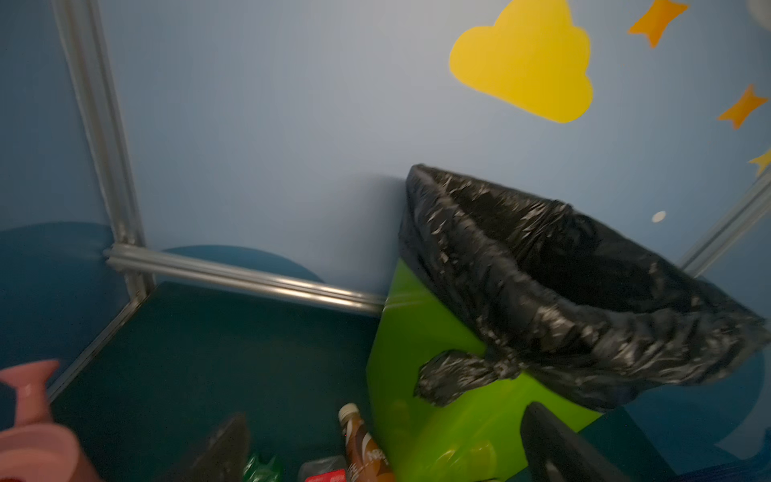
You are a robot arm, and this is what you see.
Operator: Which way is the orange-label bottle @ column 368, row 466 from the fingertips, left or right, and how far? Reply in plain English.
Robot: Close to 1.4 centimeters to the left.
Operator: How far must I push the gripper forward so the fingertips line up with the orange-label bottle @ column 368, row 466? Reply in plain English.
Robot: Estimated 15.8 centimeters.
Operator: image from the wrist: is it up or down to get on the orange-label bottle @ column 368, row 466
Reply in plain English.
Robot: The gripper should go down.
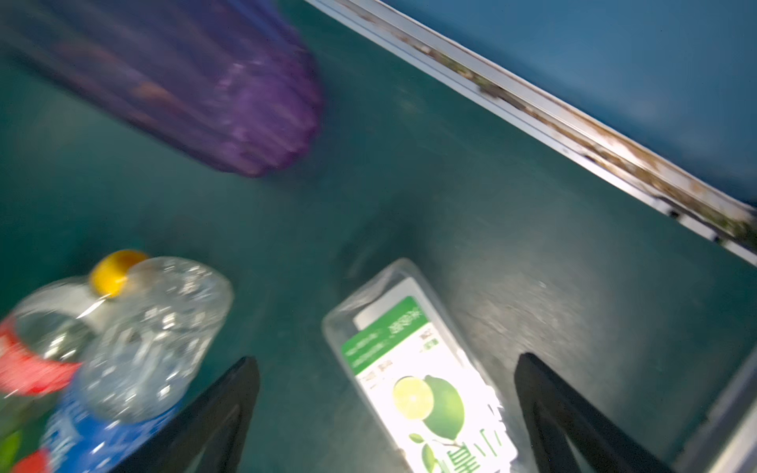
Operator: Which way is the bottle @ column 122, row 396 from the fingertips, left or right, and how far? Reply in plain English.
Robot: Close to 15.1 centimeters to the left.
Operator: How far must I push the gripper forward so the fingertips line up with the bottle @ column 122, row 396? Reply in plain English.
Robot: Estimated 3.6 centimeters.
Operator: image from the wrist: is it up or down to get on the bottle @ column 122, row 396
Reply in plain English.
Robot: The gripper should go down.
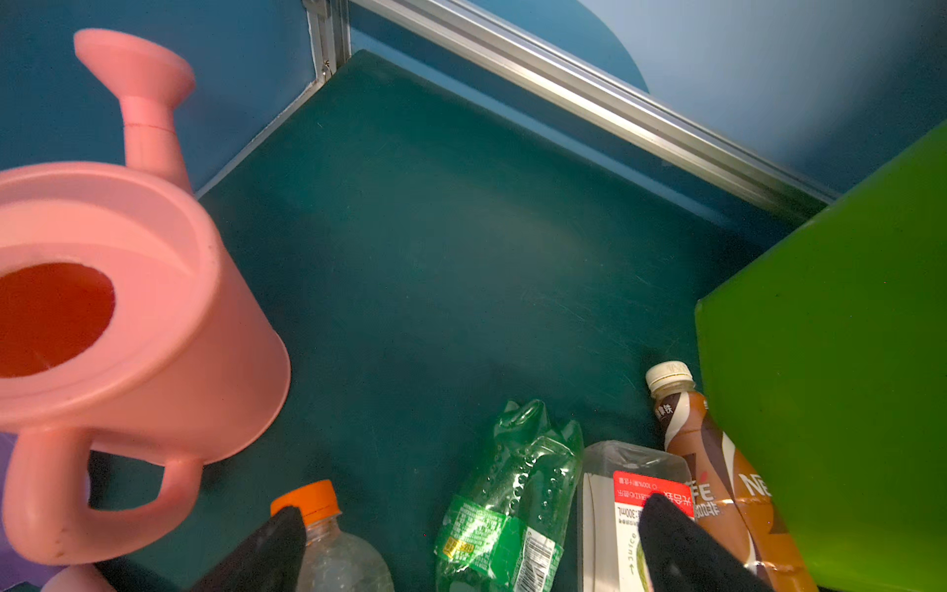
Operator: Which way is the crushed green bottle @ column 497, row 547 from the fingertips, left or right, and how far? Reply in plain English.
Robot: Close to 1.8 centimeters to the right.
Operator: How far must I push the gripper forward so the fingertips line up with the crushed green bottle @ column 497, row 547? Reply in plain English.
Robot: Estimated 5.3 centimeters.
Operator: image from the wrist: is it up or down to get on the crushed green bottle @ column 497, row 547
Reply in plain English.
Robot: The gripper should go down.
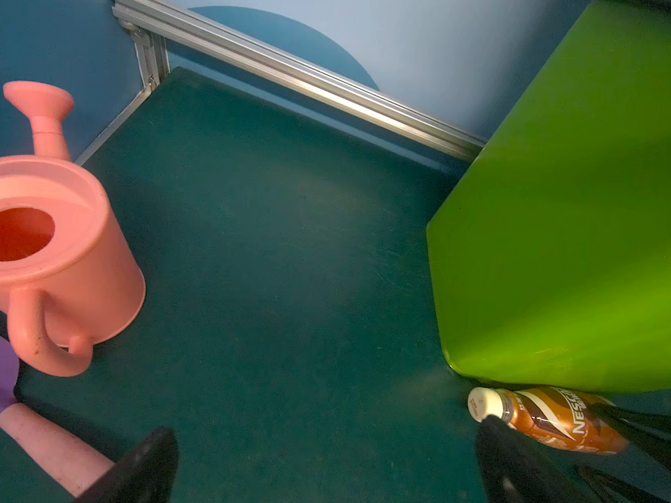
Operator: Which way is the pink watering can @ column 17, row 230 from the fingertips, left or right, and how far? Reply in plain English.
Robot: Close to 20.4 centimeters to the left.
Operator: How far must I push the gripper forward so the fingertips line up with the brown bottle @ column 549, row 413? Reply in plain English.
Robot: Estimated 14.3 centimeters.
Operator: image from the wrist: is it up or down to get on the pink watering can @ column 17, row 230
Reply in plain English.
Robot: The gripper should go up.
